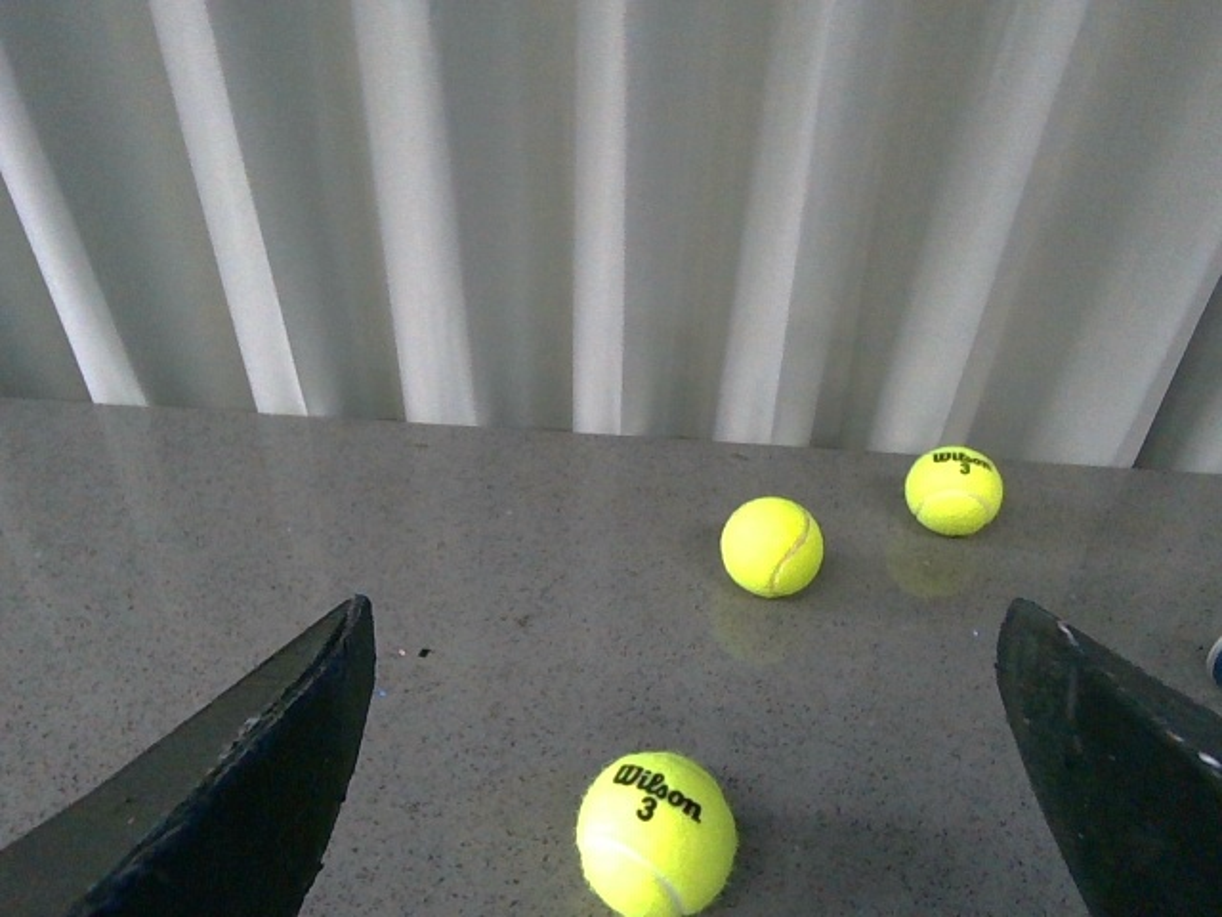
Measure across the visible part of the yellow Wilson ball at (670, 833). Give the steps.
True span ≈ 6.8 cm
Edges: (575, 833), (737, 833)
Span in the image = 737 − 575 = 162 px
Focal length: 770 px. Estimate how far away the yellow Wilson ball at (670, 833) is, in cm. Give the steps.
Distance = focal length × true span / span in the image = 770 × 6.8 / 162 = 32.3 cm
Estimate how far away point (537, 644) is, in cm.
46.5
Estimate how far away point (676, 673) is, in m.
0.449
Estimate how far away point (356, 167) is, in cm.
60.3
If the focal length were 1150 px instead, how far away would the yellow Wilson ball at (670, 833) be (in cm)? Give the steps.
Distance = focal length × true span / span in the image = 1150 × 6.8 / 162 = 48.3 cm
